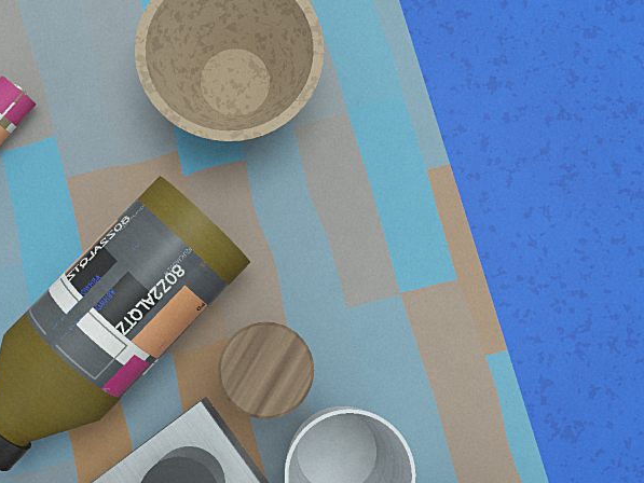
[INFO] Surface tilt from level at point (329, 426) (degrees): 0
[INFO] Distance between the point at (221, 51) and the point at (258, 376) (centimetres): 17.8
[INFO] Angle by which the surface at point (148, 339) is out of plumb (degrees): 40
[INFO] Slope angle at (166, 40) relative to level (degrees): 66
